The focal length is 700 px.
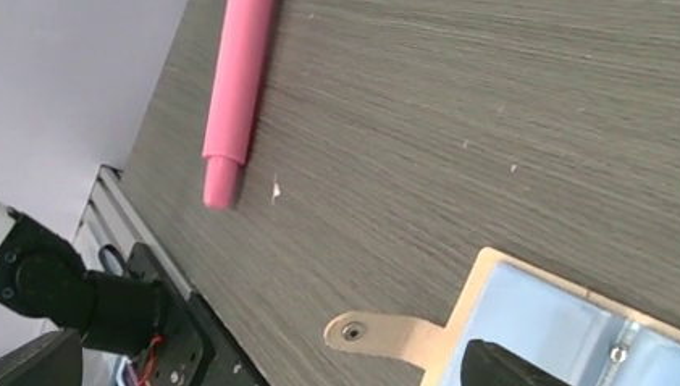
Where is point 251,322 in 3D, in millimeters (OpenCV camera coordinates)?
(-59, 85, 451)

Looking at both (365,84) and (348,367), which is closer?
(348,367)

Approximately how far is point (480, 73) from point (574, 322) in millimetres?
141

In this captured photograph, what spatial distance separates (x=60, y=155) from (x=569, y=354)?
0.654 m

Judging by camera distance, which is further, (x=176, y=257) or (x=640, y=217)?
(x=176, y=257)

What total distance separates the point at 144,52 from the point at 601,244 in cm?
61.4

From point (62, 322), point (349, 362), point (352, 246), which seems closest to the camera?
point (349, 362)

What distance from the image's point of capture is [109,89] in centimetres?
76.6

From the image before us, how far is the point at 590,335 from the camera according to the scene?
0.813 feet

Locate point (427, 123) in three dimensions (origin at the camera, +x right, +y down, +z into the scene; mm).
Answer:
(44, -35, 370)

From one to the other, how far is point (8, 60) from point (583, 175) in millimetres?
619

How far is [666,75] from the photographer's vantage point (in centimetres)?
27.2

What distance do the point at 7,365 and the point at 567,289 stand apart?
0.214 meters

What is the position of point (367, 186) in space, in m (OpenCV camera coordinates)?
(0.014, -0.003, 0.394)

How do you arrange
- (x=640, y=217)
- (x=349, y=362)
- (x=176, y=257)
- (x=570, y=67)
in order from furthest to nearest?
(x=176, y=257)
(x=349, y=362)
(x=570, y=67)
(x=640, y=217)

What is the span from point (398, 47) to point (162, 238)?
0.978ft

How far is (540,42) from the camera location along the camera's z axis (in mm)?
326

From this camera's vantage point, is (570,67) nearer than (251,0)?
Yes

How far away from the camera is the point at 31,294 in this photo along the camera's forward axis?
0.463 m

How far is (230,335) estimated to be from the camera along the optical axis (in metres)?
0.471

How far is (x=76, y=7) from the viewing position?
0.721m

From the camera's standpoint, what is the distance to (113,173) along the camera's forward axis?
0.782 metres

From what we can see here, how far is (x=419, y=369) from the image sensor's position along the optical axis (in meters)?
0.321
